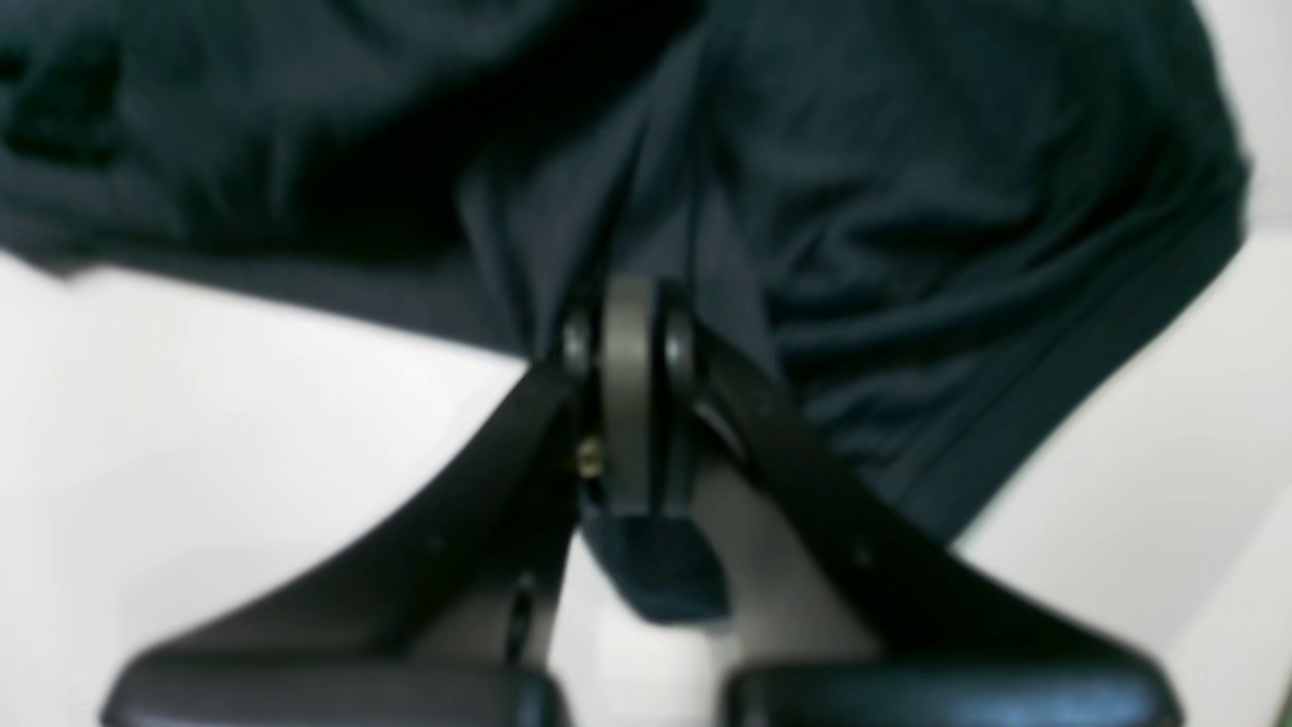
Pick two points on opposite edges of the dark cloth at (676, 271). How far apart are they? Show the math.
Real size: about 29.8 cm
Opposite edges: (159, 271), (1217, 271)
Size in pixels = 1217 - 159 = 1058 px
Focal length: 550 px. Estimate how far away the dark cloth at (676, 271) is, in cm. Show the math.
Depth = focal length * real size / size in pixels = 550 * 29.8 / 1058 = 15.5 cm
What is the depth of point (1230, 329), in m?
0.168
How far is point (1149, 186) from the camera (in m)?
0.161
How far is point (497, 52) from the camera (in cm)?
13.5
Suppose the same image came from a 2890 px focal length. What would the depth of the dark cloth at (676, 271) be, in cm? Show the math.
Depth = focal length * real size / size in pixels = 2890 * 29.8 / 1058 = 81.4 cm
